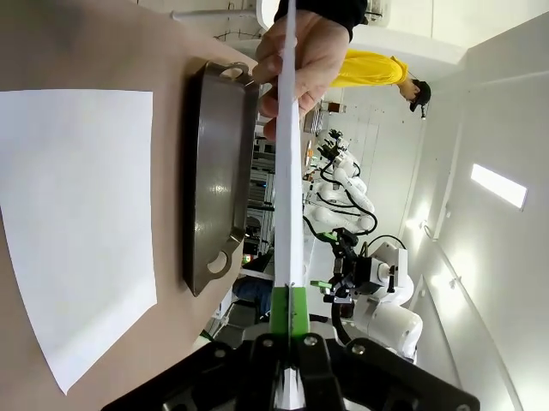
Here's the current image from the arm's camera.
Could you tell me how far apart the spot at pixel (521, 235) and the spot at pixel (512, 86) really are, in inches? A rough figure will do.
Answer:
44 in
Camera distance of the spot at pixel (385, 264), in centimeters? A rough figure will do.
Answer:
59 cm
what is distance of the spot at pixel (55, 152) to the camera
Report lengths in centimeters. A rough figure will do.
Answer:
21 cm
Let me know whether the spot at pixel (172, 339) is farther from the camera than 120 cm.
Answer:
no
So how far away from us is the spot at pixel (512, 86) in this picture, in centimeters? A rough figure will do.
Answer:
167 cm
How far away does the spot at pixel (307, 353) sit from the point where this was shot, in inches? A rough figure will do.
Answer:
4 in
